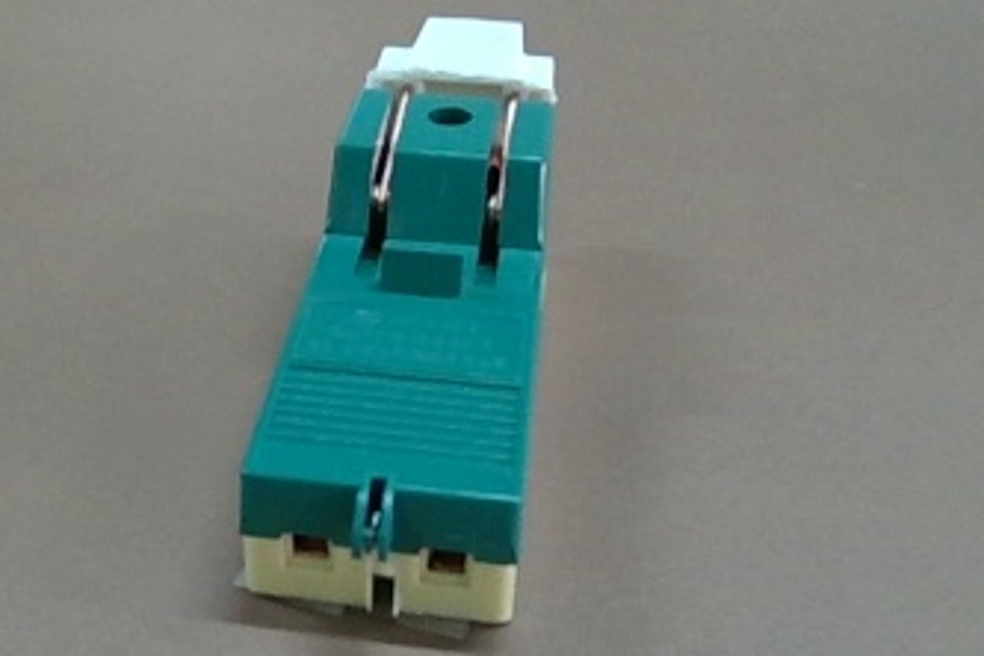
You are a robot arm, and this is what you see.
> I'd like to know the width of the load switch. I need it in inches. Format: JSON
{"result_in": 1.7}
